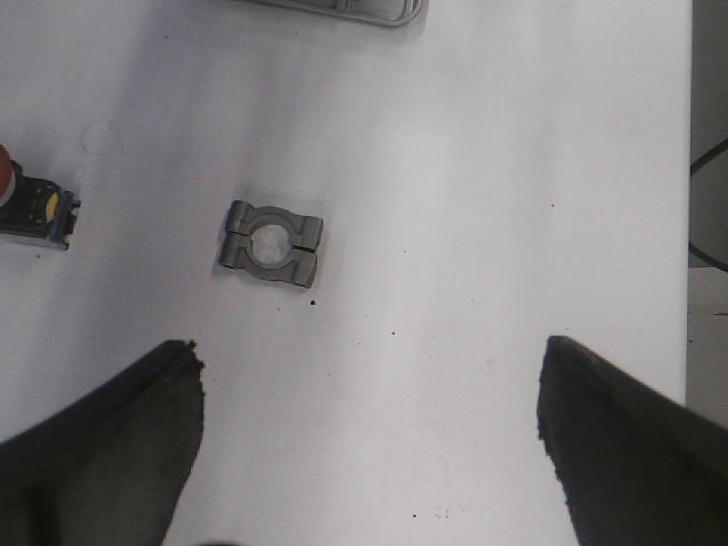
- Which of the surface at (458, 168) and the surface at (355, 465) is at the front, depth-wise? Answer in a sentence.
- From the camera's viewpoint, the closer of the surface at (458, 168) and the surface at (355, 465) is the surface at (355, 465).
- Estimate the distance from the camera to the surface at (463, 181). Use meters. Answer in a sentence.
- Along the camera's viewing axis, the surface at (463, 181) is 0.338 m out.
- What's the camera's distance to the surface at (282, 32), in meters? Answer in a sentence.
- From the lens, the surface at (282, 32) is about 0.359 m away.
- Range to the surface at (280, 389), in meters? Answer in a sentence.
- As far as I can tell, the surface at (280, 389) is 0.304 m from the camera.
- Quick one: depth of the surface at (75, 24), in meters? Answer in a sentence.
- Relative to the camera, the surface at (75, 24) sits at a depth of 0.354 m.
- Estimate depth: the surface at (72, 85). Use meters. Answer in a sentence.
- Along the camera's viewing axis, the surface at (72, 85) is 0.343 m out.
